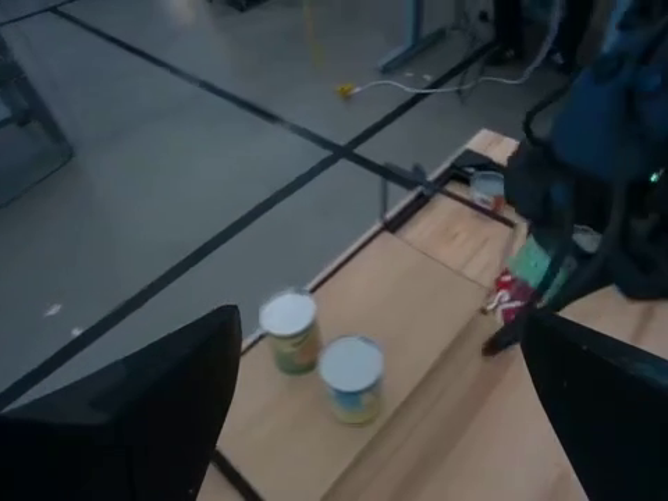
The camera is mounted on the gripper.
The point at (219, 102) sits 2.86 meters from the camera.
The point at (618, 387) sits 0.07 meters from the camera.
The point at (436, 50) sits 3.13 meters from the camera.
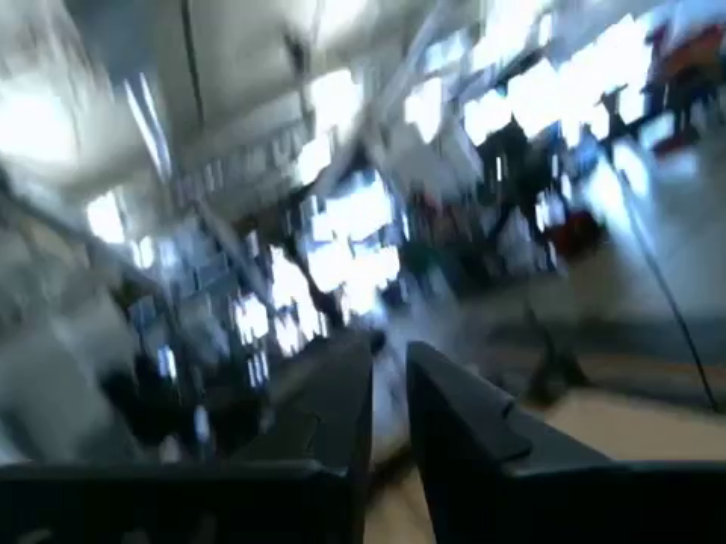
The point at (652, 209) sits 3.85 meters from the camera.
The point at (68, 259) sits 3.67 meters from the camera.
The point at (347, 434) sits 0.07 meters from the camera.
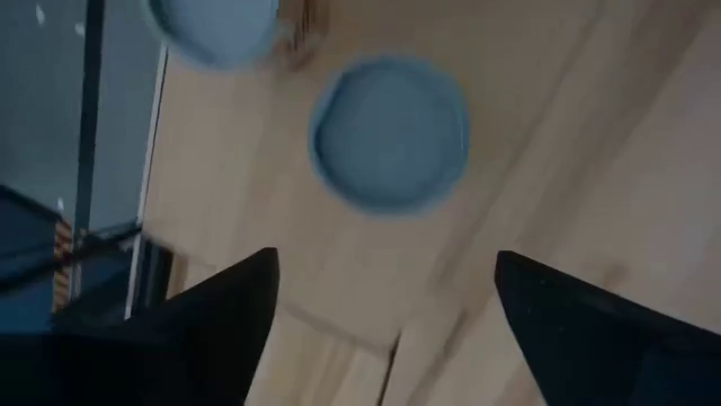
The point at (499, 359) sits 0.27 meters from the camera.
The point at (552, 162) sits 0.22 meters from the camera.
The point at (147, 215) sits 0.26 meters from the camera.
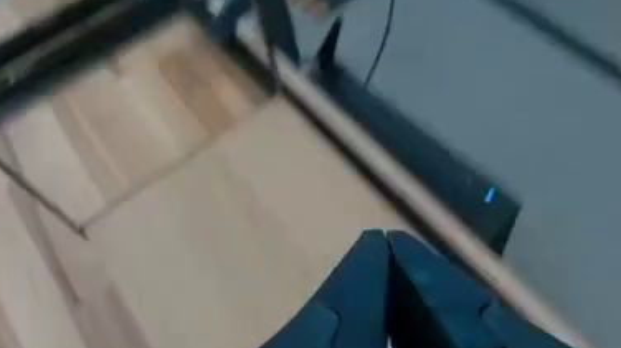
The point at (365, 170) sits 0.47 meters from the camera.
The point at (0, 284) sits 0.48 meters from the camera.
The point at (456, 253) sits 0.42 meters from the camera.
